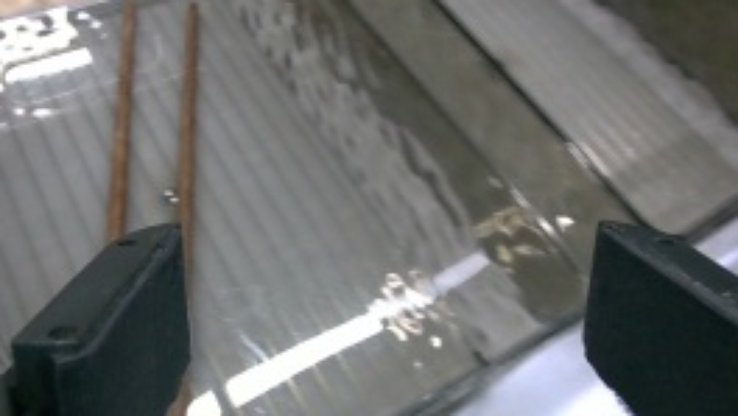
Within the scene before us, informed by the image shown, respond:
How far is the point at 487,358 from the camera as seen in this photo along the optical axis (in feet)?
0.750

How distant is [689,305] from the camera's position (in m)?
0.078

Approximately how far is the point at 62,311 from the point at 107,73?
236 mm

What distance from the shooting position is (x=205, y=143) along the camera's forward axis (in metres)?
0.266

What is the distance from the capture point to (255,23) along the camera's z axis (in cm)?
29.7

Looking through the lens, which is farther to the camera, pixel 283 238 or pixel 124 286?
pixel 283 238

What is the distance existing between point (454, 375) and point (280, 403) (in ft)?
0.214

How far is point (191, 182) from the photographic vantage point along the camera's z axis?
0.252 metres

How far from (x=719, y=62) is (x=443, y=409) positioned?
24.9 centimetres

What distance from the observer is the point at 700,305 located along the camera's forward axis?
0.076 metres

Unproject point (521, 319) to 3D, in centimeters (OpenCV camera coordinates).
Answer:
(5.0, 3.7, 20.4)

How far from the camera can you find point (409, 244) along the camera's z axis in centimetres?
24.8

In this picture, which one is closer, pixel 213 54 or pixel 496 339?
pixel 496 339

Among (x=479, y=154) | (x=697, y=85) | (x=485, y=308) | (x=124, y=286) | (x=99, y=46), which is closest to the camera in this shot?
(x=124, y=286)

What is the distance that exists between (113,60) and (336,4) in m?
0.122

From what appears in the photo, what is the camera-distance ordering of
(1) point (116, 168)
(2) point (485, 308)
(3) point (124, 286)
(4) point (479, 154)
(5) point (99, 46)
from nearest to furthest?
(3) point (124, 286)
(4) point (479, 154)
(2) point (485, 308)
(1) point (116, 168)
(5) point (99, 46)

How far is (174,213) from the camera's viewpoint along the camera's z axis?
0.243 metres

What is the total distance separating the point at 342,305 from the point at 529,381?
0.254 feet

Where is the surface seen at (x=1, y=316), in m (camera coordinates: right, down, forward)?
(-0.130, 0.039, 0.207)

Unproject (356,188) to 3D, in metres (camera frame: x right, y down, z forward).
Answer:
(-0.006, -0.008, 0.265)

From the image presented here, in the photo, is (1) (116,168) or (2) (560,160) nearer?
(2) (560,160)

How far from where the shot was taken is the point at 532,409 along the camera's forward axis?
0.748ft

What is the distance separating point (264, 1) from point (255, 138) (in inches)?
2.54
